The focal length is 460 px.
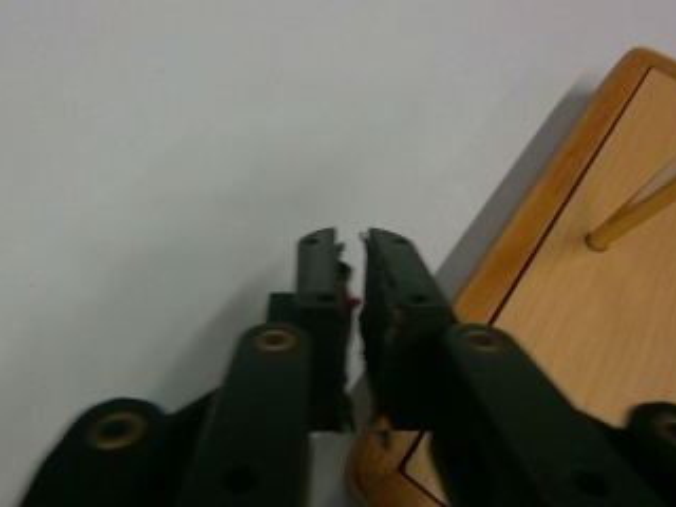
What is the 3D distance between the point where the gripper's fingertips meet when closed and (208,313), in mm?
43

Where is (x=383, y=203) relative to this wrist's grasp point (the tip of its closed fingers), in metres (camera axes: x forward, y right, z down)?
(0.036, 0.012, -0.024)

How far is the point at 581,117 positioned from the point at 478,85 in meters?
0.044

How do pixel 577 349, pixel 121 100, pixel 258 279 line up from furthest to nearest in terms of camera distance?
pixel 121 100
pixel 258 279
pixel 577 349

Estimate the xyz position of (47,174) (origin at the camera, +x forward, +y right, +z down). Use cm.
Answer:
(14.2, -9.4, -2.6)

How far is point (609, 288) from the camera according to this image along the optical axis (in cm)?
12.0

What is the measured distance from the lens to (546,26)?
0.197 meters

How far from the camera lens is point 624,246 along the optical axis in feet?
0.434

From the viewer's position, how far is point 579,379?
10.6 cm

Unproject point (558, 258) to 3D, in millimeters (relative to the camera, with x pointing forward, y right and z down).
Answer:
(127, 59, 1)

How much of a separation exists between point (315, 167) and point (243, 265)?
0.138 feet

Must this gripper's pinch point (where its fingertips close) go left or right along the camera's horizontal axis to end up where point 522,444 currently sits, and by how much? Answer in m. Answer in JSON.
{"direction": "right", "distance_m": 0.018}

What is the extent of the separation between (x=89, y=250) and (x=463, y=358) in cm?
11.5

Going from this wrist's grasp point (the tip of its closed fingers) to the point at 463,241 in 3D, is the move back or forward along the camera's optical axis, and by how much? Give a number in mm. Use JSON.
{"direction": "forward", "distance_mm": 33}

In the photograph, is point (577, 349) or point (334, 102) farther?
point (334, 102)

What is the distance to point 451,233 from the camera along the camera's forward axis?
0.148 meters

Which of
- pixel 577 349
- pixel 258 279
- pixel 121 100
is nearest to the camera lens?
pixel 577 349

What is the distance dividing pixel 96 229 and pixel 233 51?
0.087 metres

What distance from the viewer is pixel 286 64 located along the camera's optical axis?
173 mm

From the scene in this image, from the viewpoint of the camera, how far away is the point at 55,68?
0.162m

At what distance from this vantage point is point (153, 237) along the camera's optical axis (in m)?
0.136

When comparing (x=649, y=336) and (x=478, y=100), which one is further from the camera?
(x=478, y=100)

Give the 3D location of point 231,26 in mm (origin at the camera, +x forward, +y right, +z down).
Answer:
(179, -43, -90)

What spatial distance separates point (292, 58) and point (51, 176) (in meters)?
0.096

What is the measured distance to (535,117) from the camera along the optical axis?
17.4 cm

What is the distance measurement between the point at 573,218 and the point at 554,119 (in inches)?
2.34
